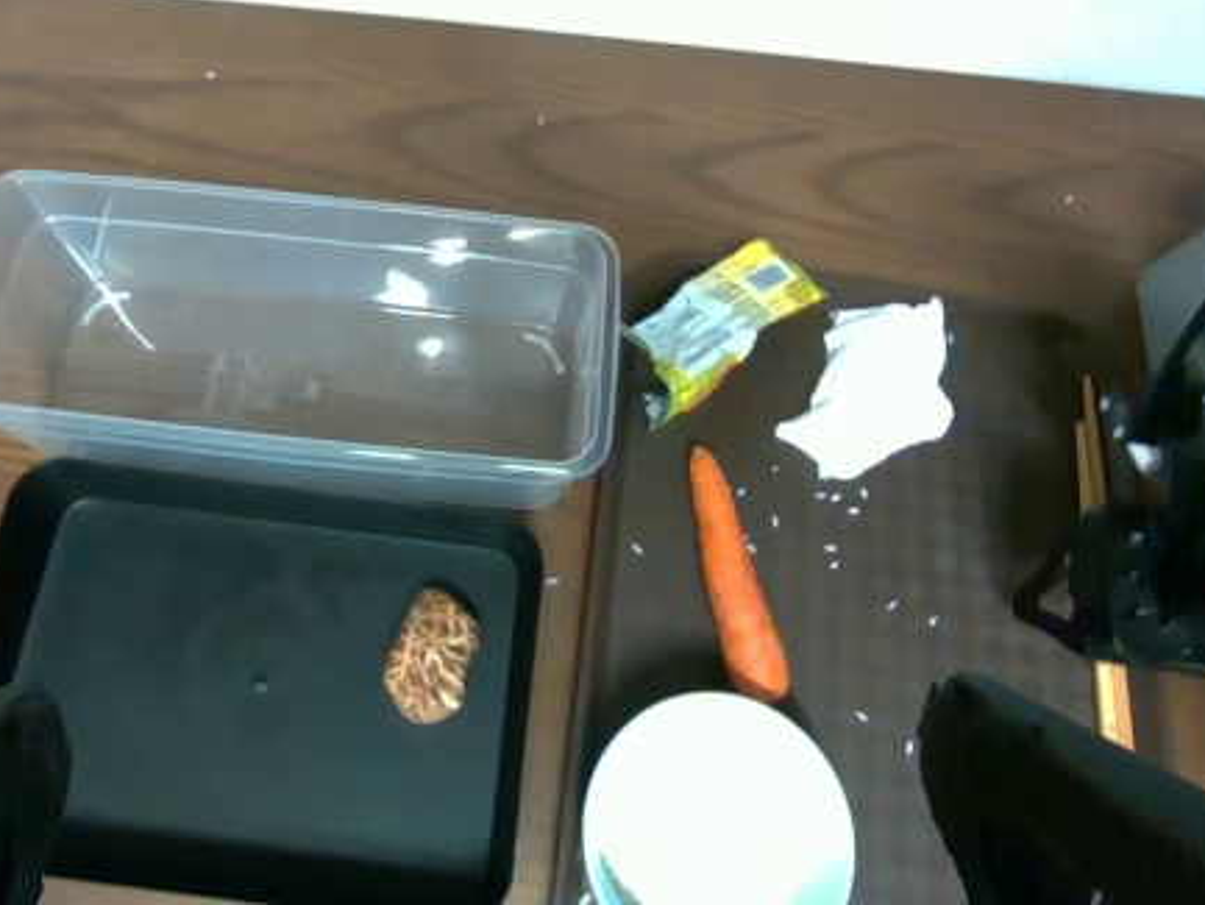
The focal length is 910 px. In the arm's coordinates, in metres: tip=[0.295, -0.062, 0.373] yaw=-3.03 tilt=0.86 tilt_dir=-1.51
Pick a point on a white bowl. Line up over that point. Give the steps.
White bowl: pixel (716, 808)
Going straight down, the gripper lands at: (443, 774)
Error right in the picture ≈ 0.129 m
Error up in the picture ≈ -0.014 m
Picture right, in the arm's axes = (cos(yaw), sin(yaw)) = (cos(-3.03), sin(-3.03)) = (-0.994, -0.111)
Picture up, in the arm's axes = (-sin(yaw), cos(yaw)) = (0.111, -0.994)
Move = error right * picture right + error up * picture up = 0.129 * (-0.994, -0.111) + (-0.014) * (0.111, -0.994) = (-0.130, 0.000) m
New position = tip + move = (0.295, -0.062) + (-0.130, 0.000) = (0.165, -0.062) m
Length of the move = sqrt((-0.130)^2 + 0.000^2) = 0.130 m
Lined up already (within 0.02 m)? 0.130 >= 0.02, so no
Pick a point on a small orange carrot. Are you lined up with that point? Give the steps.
Small orange carrot: pixel (752, 650)
Going straight down, the gripper lands at: (443, 774)
Error right in the picture ≈ 0.151 m
Error up in the picture ≈ 0.058 m
Picture right, in the arm's axes = (cos(yaw), sin(yaw)) = (cos(-3.03), sin(-3.03)) = (-0.994, -0.111)
Picture up, in the arm's axes = (-sin(yaw), cos(yaw)) = (0.111, -0.994)
Move = error right * picture right + error up * picture up = 0.151 * (-0.994, -0.111) + 0.058 * (0.111, -0.994) = (-0.144, -0.074) m
New position = tip + move = (0.295, -0.062) + (-0.144, -0.074) = (0.151, -0.136) m
Length of the move = sqrt((-0.144)^2 + (-0.074)^2) = 0.162 m
Lined up (within 0.02 m)? 0.162 >= 0.02, so no
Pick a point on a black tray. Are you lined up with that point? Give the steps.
Black tray: pixel (190, 600)
Going straight down, the gripper lands at: (443, 774)
Error right in the picture ≈ -0.134 m
Error up in the picture ≈ 0.083 m
Picture right, in the arm's axes = (cos(yaw), sin(yaw)) = (cos(-3.03), sin(-3.03)) = (-0.994, -0.111)
Picture up, in the arm's axes = (-sin(yaw), cos(yaw)) = (0.111, -0.994)
Move = error right * picture right + error up * picture up = -0.134 * (-0.994, -0.111) + 0.083 * (0.111, -0.994) = (0.142, -0.068) m
New position = tip + move = (0.295, -0.062) + (0.142, -0.068) = (0.437, -0.130) m
Length of the move = sqrt(0.142^2 + (-0.068)^2) = 0.157 m
Lined up (within 0.02 m)? 0.157 >= 0.02, so no
